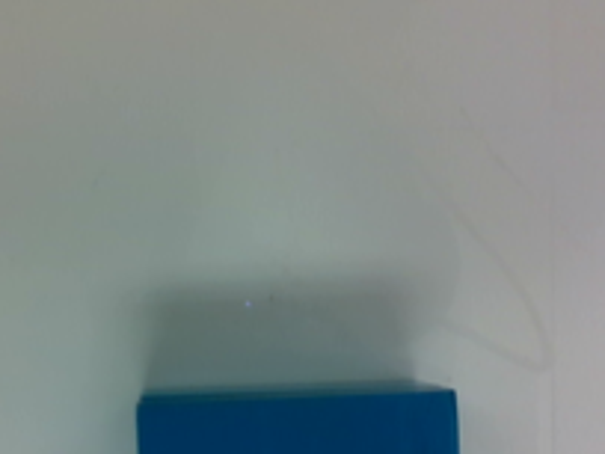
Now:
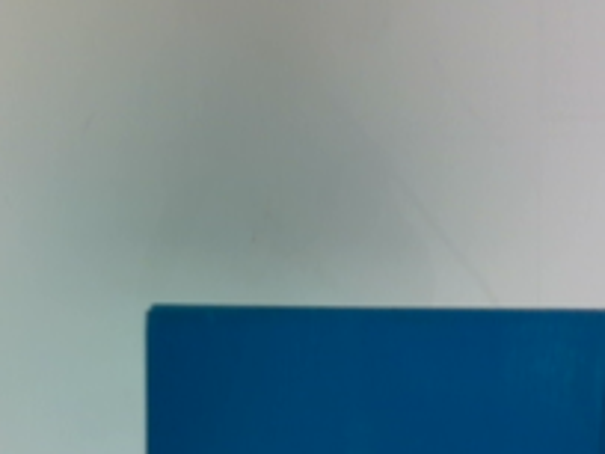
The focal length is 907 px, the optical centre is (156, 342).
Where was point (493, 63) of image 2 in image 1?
[511, 58]
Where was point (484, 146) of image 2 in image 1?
[502, 143]
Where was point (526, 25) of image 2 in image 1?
[544, 18]
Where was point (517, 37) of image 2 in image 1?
[535, 30]
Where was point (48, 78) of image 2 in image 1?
[56, 76]
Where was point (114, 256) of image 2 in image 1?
[123, 257]
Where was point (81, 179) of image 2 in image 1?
[90, 179]
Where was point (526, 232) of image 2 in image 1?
[544, 231]
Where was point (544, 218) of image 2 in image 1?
[562, 216]
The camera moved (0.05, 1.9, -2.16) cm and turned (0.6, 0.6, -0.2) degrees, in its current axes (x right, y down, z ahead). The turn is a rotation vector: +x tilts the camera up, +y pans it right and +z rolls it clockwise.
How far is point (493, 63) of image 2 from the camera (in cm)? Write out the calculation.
Same point in image 1: (511, 58)
Lens distortion: small
With the camera's turn undone = (511, 58) rotated by (-0.6, -0.6, 0.2) degrees = (500, 71)
Disparity in y = 71 - 63 = 8 px, too small to triangulate
Depth ~ 143.7 cm
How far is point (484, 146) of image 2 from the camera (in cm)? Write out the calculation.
Same point in image 1: (502, 143)
Lens distortion: small
With the camera's turn undone = (502, 143) rotated by (-0.6, -0.6, 0.2) degrees = (491, 155)
Disparity in y = 155 - 146 = 9 px, too small to triangulate
Depth ~ 144.2 cm
